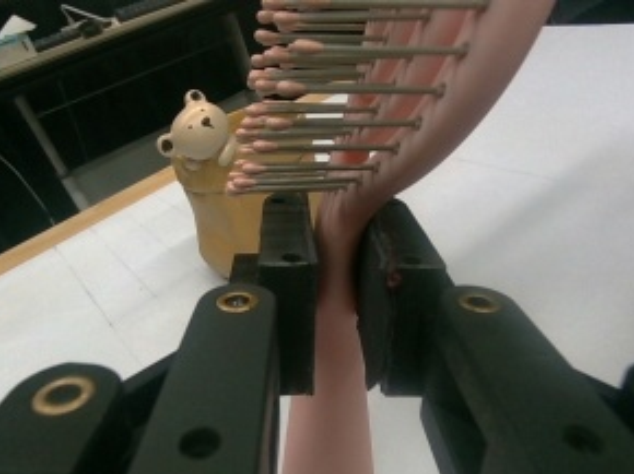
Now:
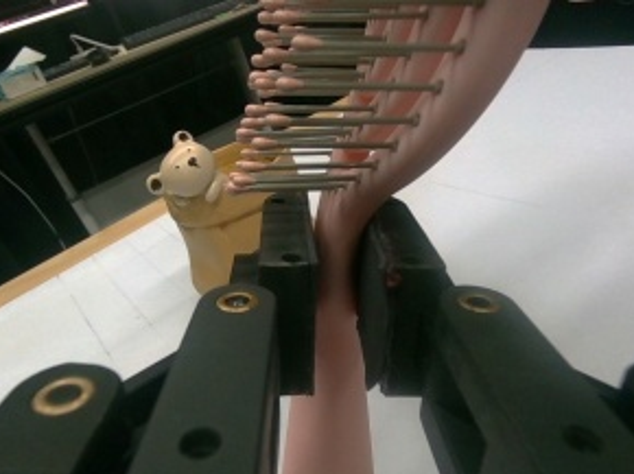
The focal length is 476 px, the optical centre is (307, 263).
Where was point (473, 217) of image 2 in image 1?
[489, 191]
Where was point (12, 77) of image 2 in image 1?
[0, 47]
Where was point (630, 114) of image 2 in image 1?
out of view
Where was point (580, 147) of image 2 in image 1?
[597, 123]
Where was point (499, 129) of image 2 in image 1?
[512, 105]
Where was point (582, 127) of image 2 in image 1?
[598, 103]
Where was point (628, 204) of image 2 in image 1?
out of view
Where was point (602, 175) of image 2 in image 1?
[621, 151]
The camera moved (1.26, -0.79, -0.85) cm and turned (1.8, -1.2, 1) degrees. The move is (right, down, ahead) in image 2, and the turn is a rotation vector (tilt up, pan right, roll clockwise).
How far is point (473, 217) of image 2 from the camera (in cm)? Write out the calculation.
Match in image 1: (489, 191)
Lens distortion: small
Corrected for the turn = (489, 191) rotated by (-1.8, 1.2, -1) degrees = (499, 202)
Disparity in x = 499 − 473 = 26 px
Pixels from centre = 499 − 307 = 192 px
Depth = (focal length × move right − pixels from centre × move ahead) ÷ disparity = (476 × 1.26 − 192 × (-0.85)) ÷ 26 = (599.76 − (-163.2)) ÷ 26 = 762.96 ÷ 26 = 29.3 cm
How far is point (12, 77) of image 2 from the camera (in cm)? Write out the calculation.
Match in image 1: (0, 47)
Lens distortion: small
Corrected for the turn = (0, 47) rotated by (-1.8, 1.2, -1) degrees = (14, 73)
Disparity in y = 73 − 77 = -4 px, too small to triangulate
Depth ≈ 109.7 cm
